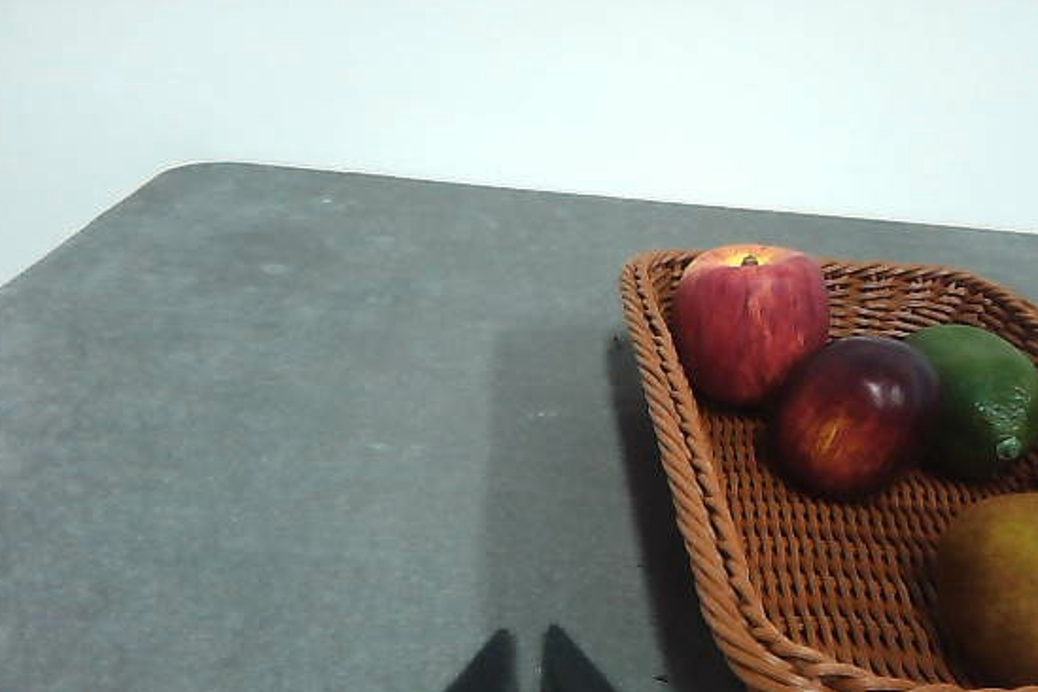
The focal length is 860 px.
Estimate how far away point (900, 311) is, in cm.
43.9
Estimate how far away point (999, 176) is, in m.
0.707
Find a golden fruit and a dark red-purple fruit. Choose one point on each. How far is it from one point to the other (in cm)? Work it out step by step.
Golden fruit: at (1029, 588), depth: about 24.9 cm
Dark red-purple fruit: at (851, 411), depth: about 32.0 cm
Difference in the image plane: about 6.0 cm
Depth difference = 32.0 - 24.9 = 7.1 cm
Distance = sqrt(difference in the image plane^2 + depth difference^2) = sqrt(6.0^2 + 7.1^2) = 9.3 cm
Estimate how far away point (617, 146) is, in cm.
68.8
